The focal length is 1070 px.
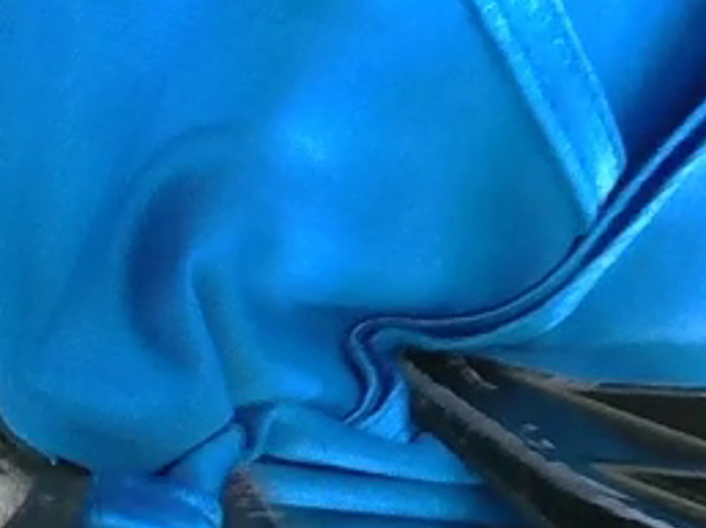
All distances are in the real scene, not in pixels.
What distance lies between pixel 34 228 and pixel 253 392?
0.040 meters

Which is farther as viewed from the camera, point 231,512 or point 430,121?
point 430,121

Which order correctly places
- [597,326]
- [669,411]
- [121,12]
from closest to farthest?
[121,12]
[669,411]
[597,326]

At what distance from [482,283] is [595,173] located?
0.079 ft

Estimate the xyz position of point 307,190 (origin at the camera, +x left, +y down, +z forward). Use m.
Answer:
(0.007, -0.010, 0.147)

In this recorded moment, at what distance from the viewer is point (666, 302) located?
0.201 metres

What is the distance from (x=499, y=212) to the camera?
16.7cm

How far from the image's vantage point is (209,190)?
138 mm

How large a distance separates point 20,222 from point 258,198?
33mm

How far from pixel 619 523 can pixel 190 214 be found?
2.62 inches

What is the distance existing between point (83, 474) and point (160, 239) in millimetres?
32

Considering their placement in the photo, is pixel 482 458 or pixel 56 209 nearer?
pixel 56 209

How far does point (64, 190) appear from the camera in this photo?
4.92 inches

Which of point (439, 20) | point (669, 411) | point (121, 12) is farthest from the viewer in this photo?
point (669, 411)

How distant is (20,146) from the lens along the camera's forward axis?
0.390 feet

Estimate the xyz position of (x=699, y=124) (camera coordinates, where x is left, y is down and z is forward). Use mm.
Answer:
(-54, -22, 182)

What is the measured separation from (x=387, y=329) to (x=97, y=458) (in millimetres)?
48

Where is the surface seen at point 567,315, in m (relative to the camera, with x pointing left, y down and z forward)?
(-0.035, 0.009, 0.186)

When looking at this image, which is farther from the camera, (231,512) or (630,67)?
(630,67)

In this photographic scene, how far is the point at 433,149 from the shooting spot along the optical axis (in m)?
0.156

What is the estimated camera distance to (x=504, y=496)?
150 millimetres

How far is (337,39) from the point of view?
141 millimetres

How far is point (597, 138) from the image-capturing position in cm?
17.2
